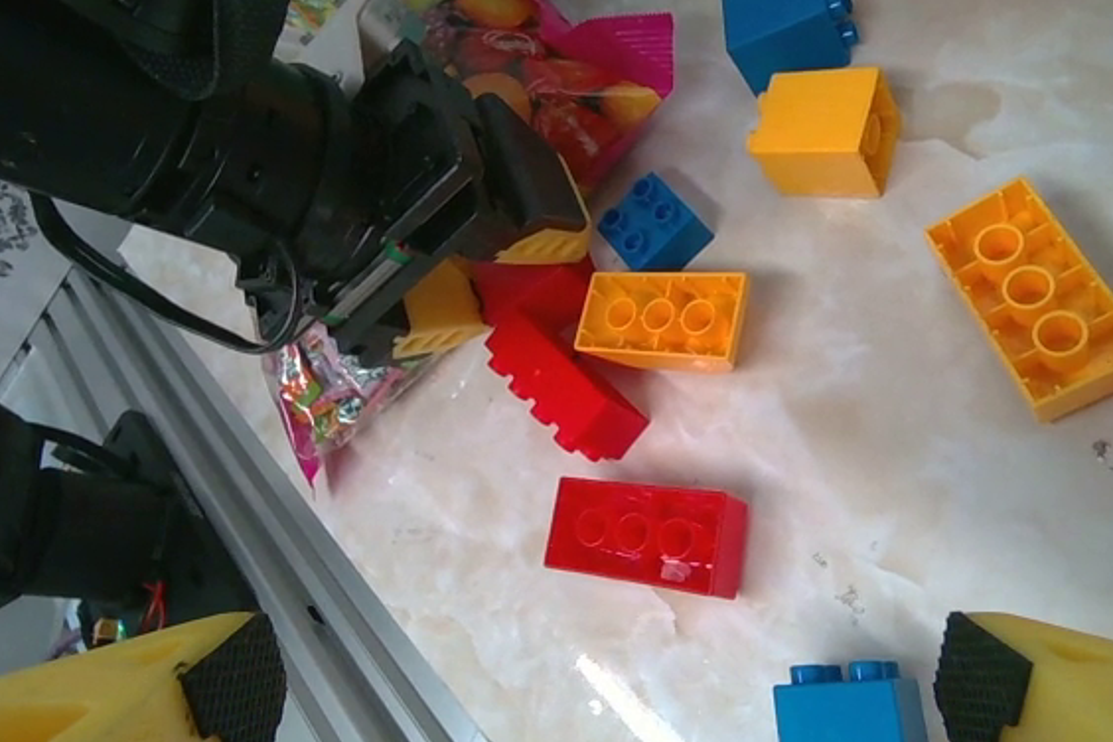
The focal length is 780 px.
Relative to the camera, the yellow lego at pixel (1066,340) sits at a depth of 8.2 inches.
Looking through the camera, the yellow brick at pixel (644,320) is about 11.0 inches away.
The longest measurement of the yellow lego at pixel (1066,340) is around 2.6 inches.
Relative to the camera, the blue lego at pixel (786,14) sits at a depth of 11.0 inches.
